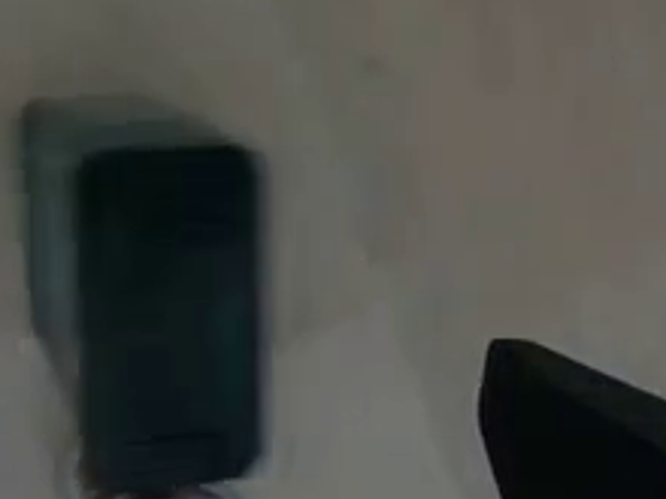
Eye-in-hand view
Tell me the distance from the viewpoint to the tin at (143, 294). In mm, please. No need to be exact. Return JSON.
Answer: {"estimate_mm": 153}
Depth reading at the spot at pixel (367, 467) (mm)? No need to be exact. Return JSON.
Answer: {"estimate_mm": 277}
The spot at pixel (152, 370) — depth (mm)? No need to be exact. Return JSON.
Answer: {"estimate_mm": 157}
Is the spot at pixel (195, 288) set back farther from the camera than the spot at pixel (555, 452)? Return JSON.
Answer: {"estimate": true}
